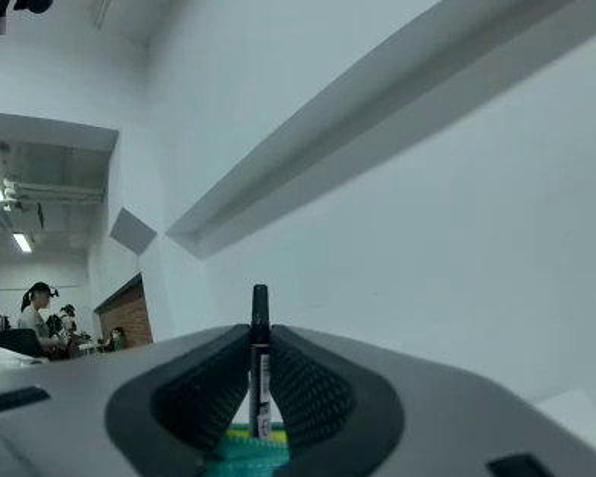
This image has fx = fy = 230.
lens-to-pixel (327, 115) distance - 537 millimeters
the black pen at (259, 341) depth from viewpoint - 110 millimeters
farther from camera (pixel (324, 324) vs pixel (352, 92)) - pixel (324, 324)
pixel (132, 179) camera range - 913 millimeters
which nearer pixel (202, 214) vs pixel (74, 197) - pixel (202, 214)
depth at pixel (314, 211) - 670 millimeters
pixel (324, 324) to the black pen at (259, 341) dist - 600 millimeters
